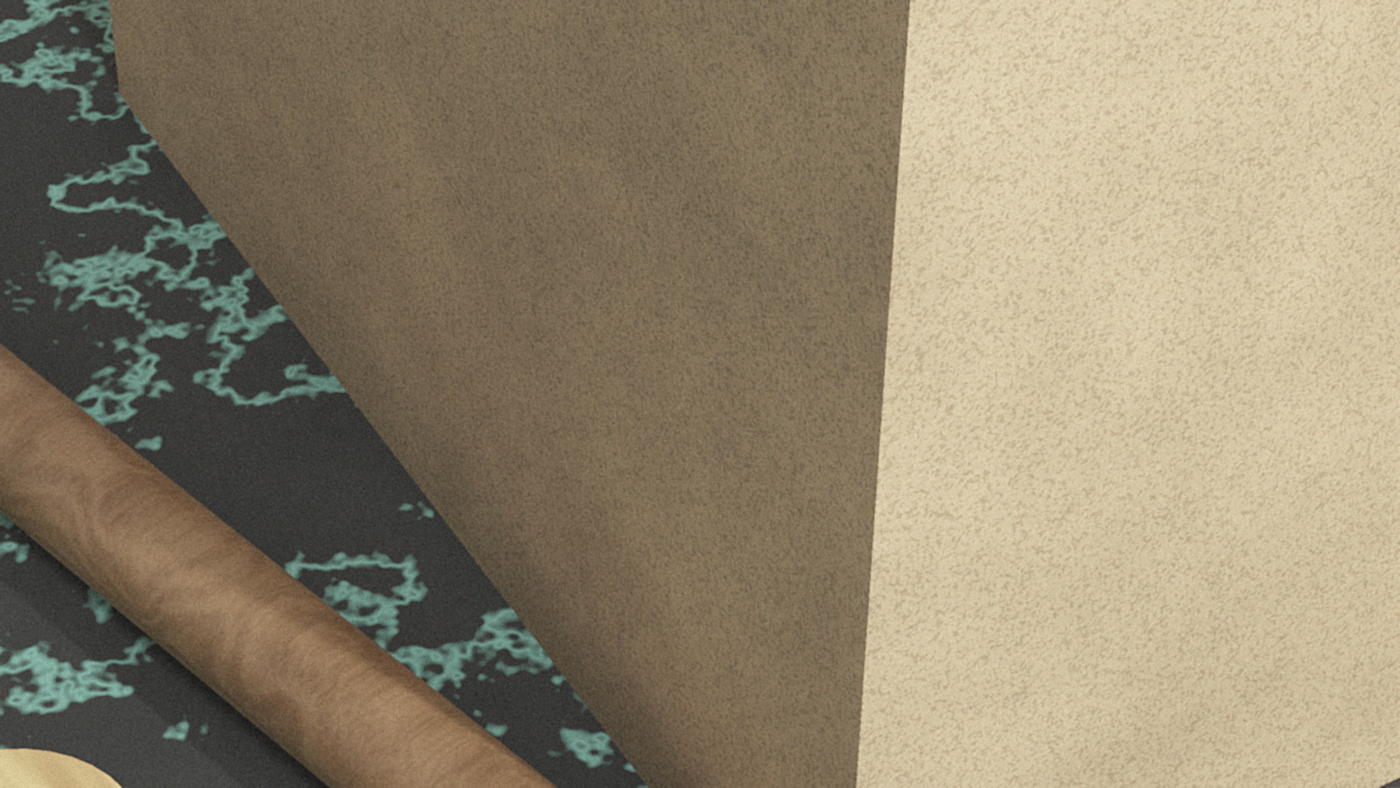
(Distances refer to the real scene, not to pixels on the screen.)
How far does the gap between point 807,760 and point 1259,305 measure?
4.11 inches

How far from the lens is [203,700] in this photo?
66.3 cm

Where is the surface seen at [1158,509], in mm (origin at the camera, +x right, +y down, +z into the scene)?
(71, 18, 564)

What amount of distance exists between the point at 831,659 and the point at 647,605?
68 millimetres

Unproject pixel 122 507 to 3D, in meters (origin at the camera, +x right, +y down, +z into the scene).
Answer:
(-0.106, 0.021, 0.665)

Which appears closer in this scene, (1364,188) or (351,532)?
(1364,188)

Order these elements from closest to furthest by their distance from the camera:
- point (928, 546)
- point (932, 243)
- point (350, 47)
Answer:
point (932, 243), point (928, 546), point (350, 47)

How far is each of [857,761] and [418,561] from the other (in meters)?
0.153

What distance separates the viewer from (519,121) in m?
0.598

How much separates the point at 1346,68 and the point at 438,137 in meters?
0.178

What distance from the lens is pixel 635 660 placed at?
63.3 centimetres

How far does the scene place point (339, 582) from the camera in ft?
2.253

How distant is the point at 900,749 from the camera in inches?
22.30

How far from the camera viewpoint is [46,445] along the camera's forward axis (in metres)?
0.677

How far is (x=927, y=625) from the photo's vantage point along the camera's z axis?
55.0cm

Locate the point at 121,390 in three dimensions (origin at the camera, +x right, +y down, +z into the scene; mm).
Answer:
(-116, -1, 726)

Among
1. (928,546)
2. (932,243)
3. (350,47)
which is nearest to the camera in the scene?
(932,243)

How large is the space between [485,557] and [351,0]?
0.362ft

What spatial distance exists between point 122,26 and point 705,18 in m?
0.288

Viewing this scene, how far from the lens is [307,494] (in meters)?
0.705

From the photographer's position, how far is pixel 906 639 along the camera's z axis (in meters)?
0.550

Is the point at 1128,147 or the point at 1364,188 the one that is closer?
the point at 1128,147
